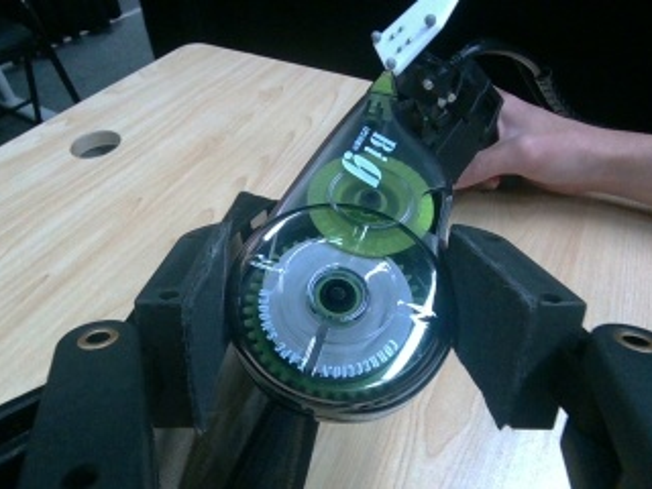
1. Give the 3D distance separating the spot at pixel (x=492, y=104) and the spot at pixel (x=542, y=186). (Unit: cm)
8.3
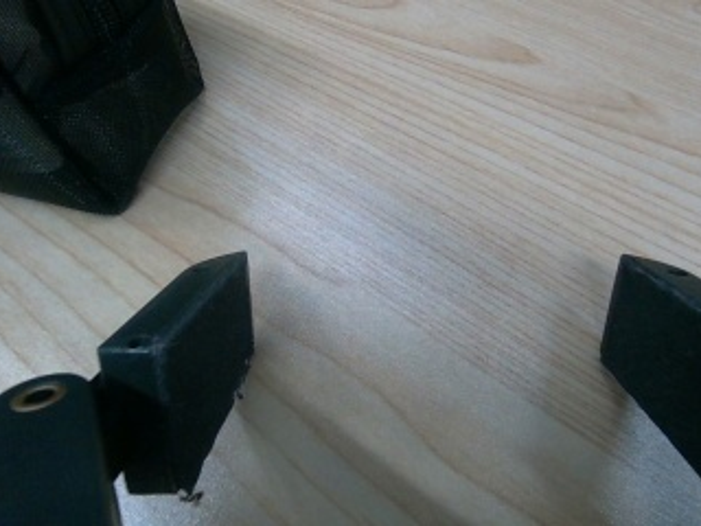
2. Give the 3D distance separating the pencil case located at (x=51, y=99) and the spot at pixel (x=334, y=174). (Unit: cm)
6.2
